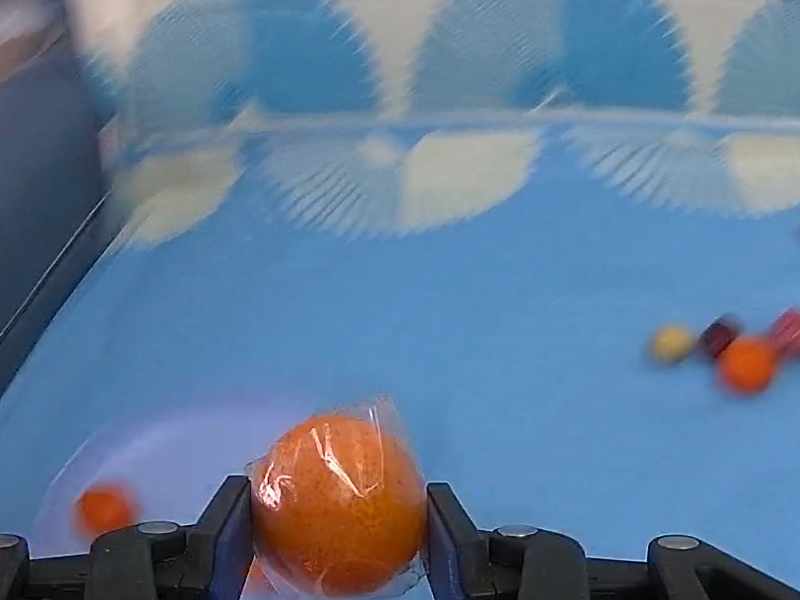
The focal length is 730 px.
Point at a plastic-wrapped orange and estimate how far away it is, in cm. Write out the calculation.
Position in the image: (337, 489)
Edge pixels: (281, 437), (399, 572)
Apparent size = sqrt((399 - 281)**2 + (572 - 437)**2) = 179 px
True size ~ 3.3 cm
Depth = focal length * true size / apparent size = 730 * 3.3 / 179 = 13.5 cm
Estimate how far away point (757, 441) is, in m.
0.38
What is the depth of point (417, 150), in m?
0.69
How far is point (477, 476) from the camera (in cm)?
41.4
